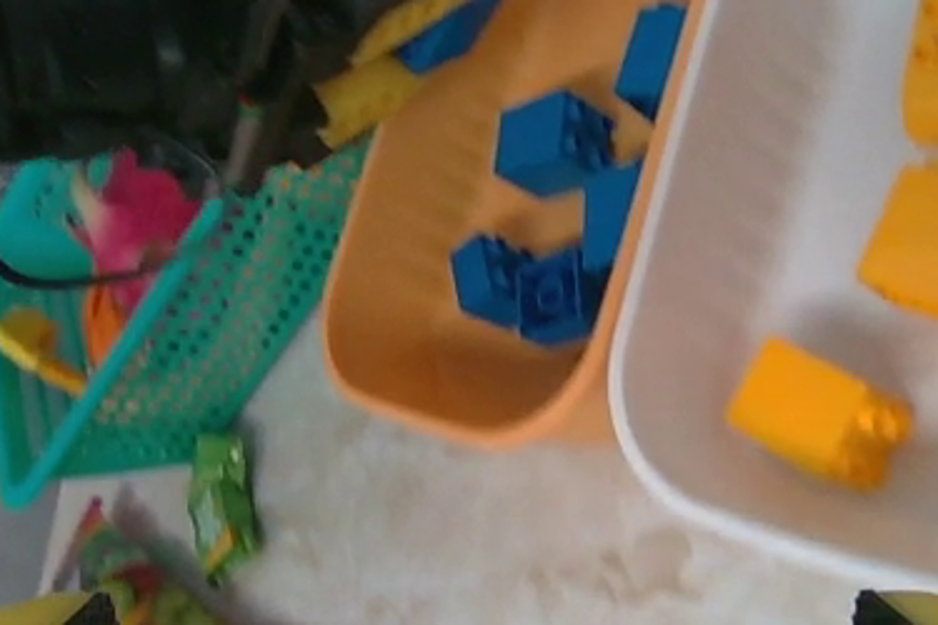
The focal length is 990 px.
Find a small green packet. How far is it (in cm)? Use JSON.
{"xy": [223, 516], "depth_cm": 52.2}
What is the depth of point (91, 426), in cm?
50.3
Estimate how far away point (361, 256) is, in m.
0.445
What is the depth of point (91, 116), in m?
0.264
